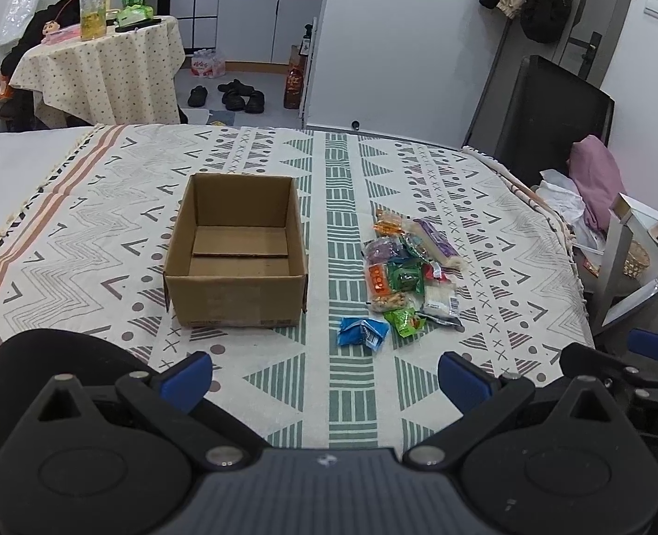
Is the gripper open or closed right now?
The gripper is open, with its two jaws spread wide apart.
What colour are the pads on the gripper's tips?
Dark blue
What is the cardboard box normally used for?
Storing or shipping things
Judging from the image, how far is the blue packet at (362, 331) from the spot at (622, 259), in centimeters?
54.8
